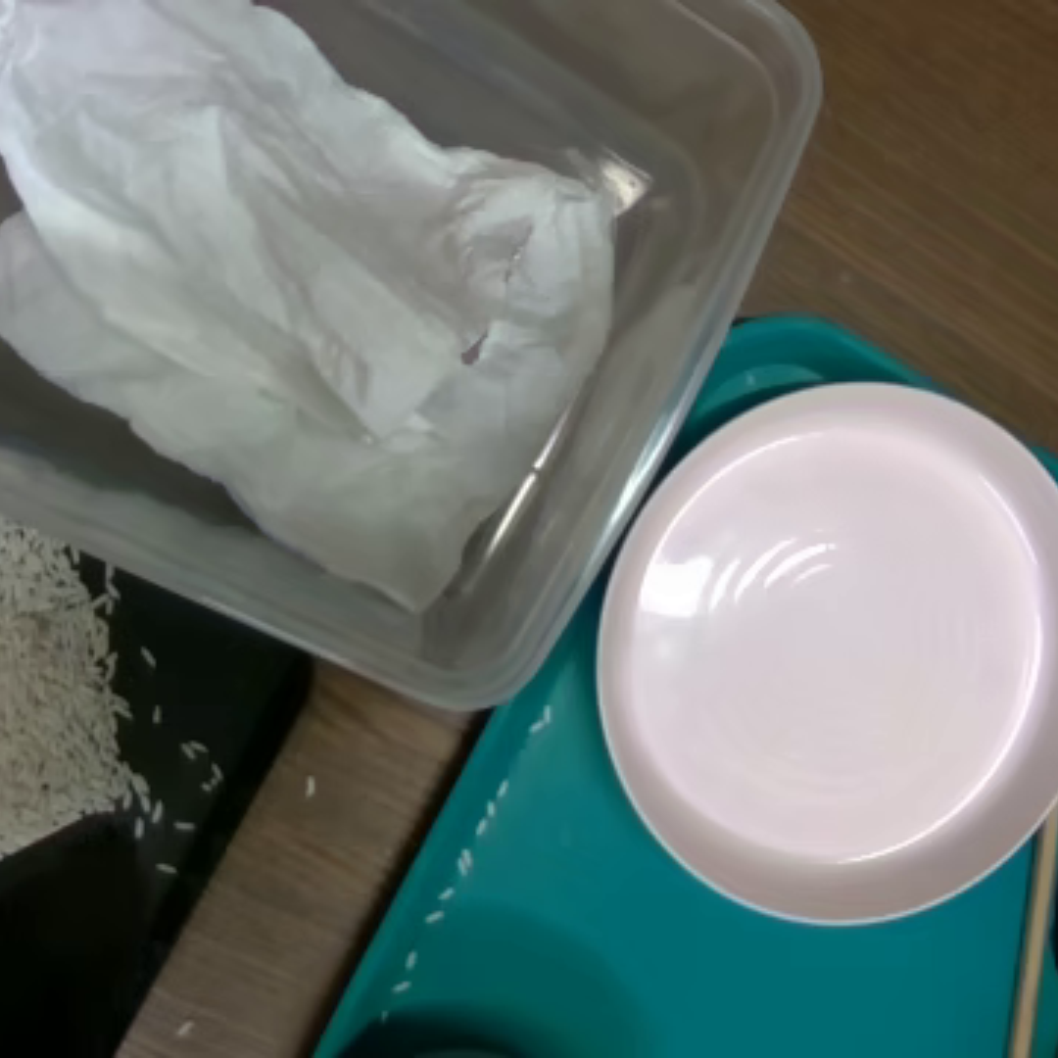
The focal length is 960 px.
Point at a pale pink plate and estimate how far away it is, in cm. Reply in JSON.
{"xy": [853, 648], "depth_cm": 34.6}
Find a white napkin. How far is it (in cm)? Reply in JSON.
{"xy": [304, 283], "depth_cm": 24.9}
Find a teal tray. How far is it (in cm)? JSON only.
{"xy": [559, 950], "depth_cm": 33.4}
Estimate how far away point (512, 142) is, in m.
0.314
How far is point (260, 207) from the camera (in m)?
0.250
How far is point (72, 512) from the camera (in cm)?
25.5
